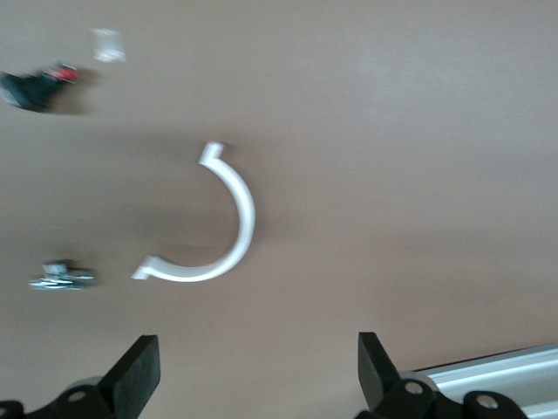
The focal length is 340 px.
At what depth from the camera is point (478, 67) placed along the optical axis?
361 mm

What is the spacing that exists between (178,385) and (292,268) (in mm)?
253

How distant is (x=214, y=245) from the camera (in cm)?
42.5

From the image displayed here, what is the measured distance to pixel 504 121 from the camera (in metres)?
0.379

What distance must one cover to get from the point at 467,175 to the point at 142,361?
39.6 cm

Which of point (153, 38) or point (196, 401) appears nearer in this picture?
point (153, 38)

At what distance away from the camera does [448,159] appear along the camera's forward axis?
1.286 feet

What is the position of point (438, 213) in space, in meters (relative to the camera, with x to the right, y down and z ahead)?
(0.193, 0.000, 0.413)

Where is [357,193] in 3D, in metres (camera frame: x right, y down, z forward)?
(0.090, -0.024, 0.405)

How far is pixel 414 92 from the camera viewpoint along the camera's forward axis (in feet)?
1.212

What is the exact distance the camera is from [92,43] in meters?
0.353

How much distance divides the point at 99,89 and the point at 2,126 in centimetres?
12.3

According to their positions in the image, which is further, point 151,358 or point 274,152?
point 274,152

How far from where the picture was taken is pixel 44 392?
49.5cm

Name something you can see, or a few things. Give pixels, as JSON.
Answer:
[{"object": "white curved plastic half-ring", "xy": [246, 222]}]

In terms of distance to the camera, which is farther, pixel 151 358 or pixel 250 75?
pixel 250 75

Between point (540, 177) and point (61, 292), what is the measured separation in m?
0.620

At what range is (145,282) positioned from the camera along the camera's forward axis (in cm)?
44.0
